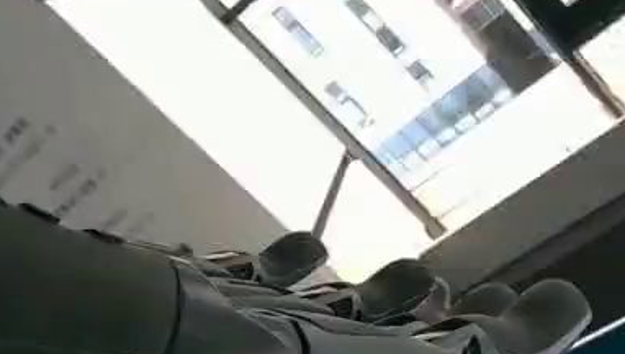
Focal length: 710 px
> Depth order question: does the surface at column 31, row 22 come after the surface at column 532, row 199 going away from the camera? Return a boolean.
false
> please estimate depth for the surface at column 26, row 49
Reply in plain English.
It's roughly 10.4 ft from the lens.
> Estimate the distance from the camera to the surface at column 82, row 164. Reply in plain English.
Around 11.2 ft.
